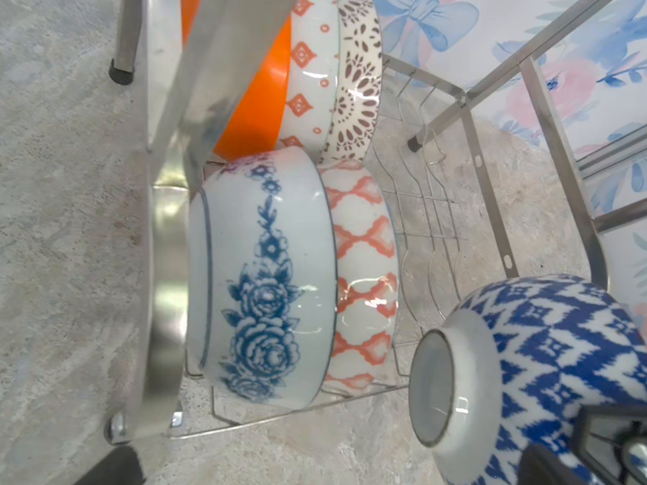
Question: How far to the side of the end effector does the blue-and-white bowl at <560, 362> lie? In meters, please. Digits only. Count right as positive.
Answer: 0.084

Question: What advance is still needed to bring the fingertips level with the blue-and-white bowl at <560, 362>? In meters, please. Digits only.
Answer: 0.045

